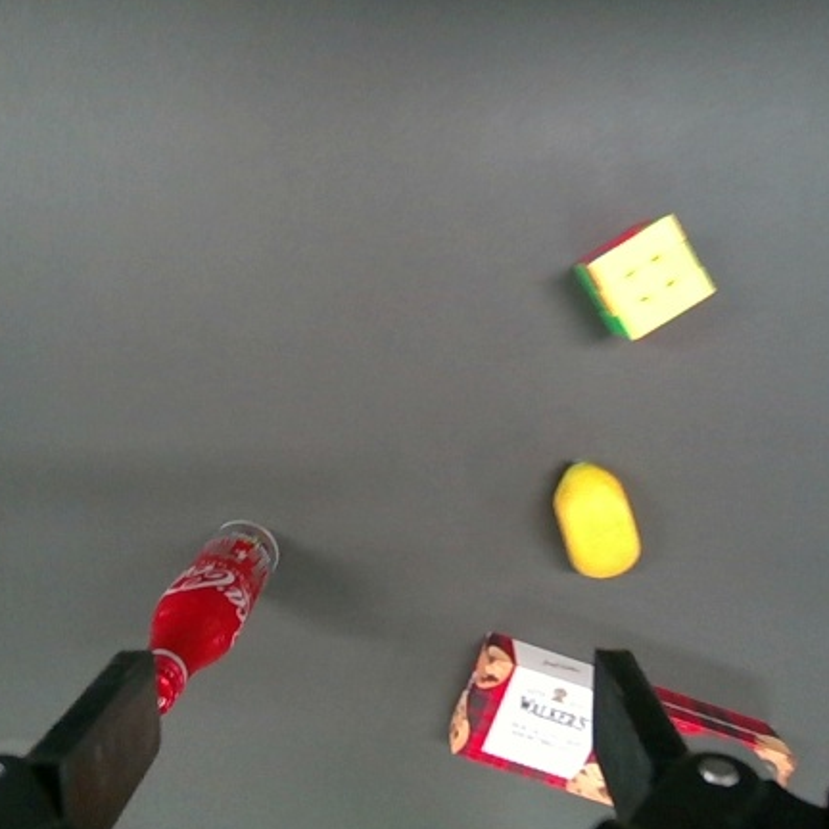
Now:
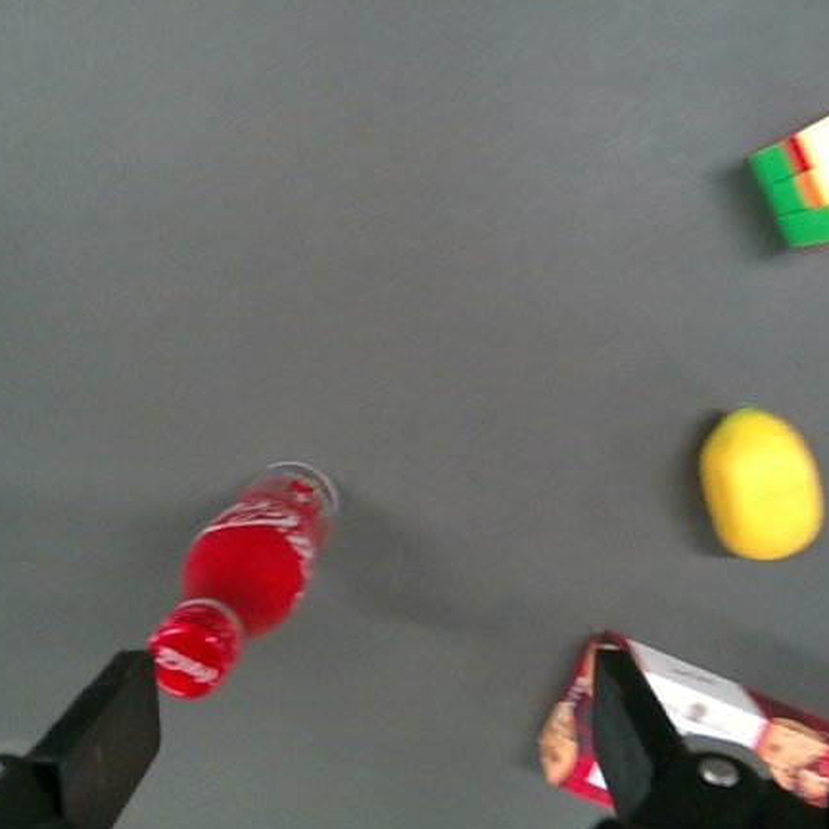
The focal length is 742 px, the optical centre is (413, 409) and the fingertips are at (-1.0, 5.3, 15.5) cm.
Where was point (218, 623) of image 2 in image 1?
[168, 667]
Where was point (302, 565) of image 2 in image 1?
[238, 612]
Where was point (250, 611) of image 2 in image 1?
[197, 653]
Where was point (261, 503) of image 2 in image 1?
[208, 567]
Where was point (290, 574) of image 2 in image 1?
[229, 620]
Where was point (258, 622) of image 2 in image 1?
[205, 659]
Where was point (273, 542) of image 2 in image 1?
[214, 598]
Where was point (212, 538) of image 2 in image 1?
[168, 600]
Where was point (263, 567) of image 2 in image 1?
[207, 618]
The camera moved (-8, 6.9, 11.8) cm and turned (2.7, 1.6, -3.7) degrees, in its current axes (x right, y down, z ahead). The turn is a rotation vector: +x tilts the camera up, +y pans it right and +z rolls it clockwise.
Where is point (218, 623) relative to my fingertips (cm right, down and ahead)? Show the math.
Same point in image 1: (168, 667)
Lens distortion: small
Corrected for the turn = (168, 667) rotated by (-2.7, -1.6, 3.7) degrees = (123, 692)
Parallax in x = 123 - 218 = -95 px
Pixels from centre = 123 - 413 = -290 px
Depth = (focal length · move right - pixels from centre · move ahead) / parallax = (742 · (-8) - (-290) · 11.8) / (-95) = (-5936 - (-3422)) / (-95) = -2514 / (-95) = 26.5 cm
Right of the camera = (x - centre x) · depth / focal length = (218 - 413) · 26.5 / 742 = -7.0 cm
Down from the camera = (y - centre y) · depth / focal length = (623 - 409) · 26.5 / 742 = 7.6 cm
Offset = (right, down, depth) - fingertips = (-7.0, 7.6, 26.5) - (-1.0, 5.3, 15.5) = (-6.0, 2.3, 11.0) cm
Between the fingers? no
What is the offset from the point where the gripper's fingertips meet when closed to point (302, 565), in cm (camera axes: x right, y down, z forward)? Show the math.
Same point in image 1: (238, 612)
Lens distortion: small
Corrected for the turn = (238, 612) rotated by (-2.7, -1.6, 3.7) degrees = (199, 639)
Parallax in x = 199 - 302 = -103 px
Pixels from centre = 199 - 413 = -214 px
Depth = (focal length · move right - pixels from centre · move ahead) / parallax = (742 · (-8) - (-214) · 11.8) / (-103) = (-5936 - (-2525.2)) / (-103) = -3410.8 / (-103) = 33.1 cm
Right of the camera = (x - centre x) · depth / focal length = (302 - 413) · 33.1 / 742 = -5.0 cm
Down from the camera = (y - centre y) · depth / focal length = (565 - 409) · 33.1 / 742 = 7.0 cm
Offset = (right, down, depth) - fingertips = (-5.0, 7.0, 33.1) - (-1.0, 5.3, 15.5) = (-4.0, 1.7, 17.6) cm
Between the fingers? no
